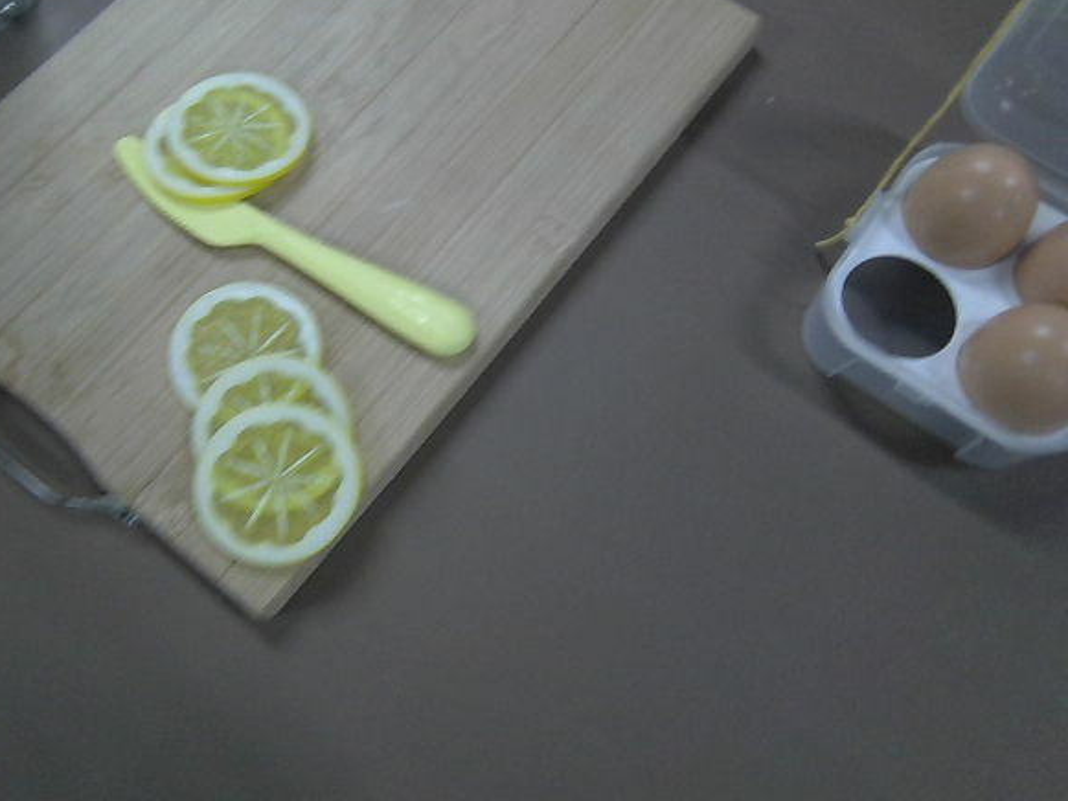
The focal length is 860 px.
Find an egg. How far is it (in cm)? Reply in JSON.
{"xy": [967, 212], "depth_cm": 30.0}
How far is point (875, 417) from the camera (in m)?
0.326
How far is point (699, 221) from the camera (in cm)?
35.9
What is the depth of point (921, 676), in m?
0.295
